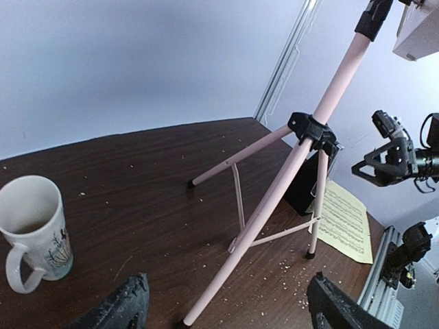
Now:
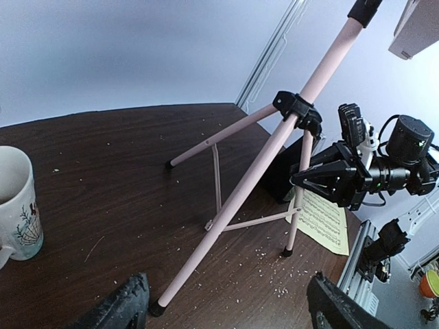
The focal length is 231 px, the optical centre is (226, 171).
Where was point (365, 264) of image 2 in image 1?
[390, 271]
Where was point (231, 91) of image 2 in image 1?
[249, 105]
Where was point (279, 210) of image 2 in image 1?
[301, 221]
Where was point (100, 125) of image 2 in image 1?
[122, 148]
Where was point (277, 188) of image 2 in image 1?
[299, 201]
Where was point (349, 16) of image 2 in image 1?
[356, 30]
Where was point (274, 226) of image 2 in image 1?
[297, 238]
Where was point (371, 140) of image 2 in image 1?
moved
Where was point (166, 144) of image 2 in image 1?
[188, 164]
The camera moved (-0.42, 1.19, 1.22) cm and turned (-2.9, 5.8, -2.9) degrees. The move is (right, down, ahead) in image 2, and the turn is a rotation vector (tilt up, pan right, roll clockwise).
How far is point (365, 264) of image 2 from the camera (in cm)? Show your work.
Match in image 1: (390, 271)
Lens distortion: too large to triangulate
Estimated depth ≈ 53.2 cm
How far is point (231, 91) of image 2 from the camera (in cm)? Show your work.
Match in image 1: (249, 105)
Lens distortion: small
With the camera's turn undone = (249, 105) rotated by (2.9, -5.8, 2.9) degrees = (229, 93)
Disparity in x = 229 - 231 = -2 px, too small to triangulate
Estimated depth ≈ 90.4 cm
